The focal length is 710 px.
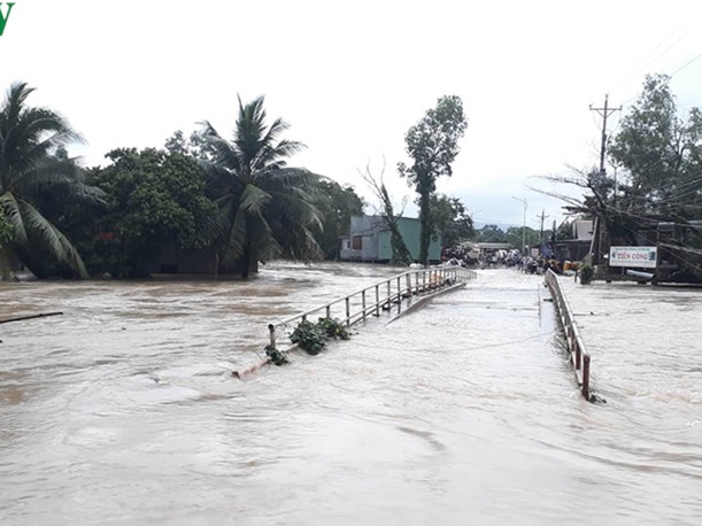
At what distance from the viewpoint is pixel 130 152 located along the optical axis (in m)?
33.3

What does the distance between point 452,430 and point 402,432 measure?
1.65 ft

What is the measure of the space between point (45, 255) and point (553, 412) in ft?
88.6

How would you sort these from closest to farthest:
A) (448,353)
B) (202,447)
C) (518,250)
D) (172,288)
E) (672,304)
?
1. (202,447)
2. (448,353)
3. (672,304)
4. (172,288)
5. (518,250)

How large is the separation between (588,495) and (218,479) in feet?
8.65

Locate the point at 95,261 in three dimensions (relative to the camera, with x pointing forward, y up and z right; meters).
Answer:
(30.69, 0.08, -10.79)

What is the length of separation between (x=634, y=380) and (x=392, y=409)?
4.09m

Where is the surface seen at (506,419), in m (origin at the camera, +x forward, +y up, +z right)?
(7.34, -1.65, 1.63)

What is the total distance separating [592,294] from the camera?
26.4m

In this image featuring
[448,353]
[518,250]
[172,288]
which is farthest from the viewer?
[518,250]

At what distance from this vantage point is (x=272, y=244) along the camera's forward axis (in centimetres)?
3363

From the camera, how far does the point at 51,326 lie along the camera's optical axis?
14.4 m

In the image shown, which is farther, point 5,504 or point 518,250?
point 518,250

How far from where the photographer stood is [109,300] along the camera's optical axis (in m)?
20.7

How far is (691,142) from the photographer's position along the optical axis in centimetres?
4169

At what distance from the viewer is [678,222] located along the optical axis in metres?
32.7

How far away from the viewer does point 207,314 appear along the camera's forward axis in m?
17.2

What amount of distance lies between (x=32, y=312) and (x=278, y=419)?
12.2 meters

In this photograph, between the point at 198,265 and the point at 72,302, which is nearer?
the point at 72,302

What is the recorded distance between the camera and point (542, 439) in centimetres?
657

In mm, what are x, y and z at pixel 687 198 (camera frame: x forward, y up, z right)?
(39436, 3726, 19307)

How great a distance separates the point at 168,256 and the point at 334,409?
96.1ft

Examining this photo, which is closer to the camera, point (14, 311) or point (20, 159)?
point (14, 311)
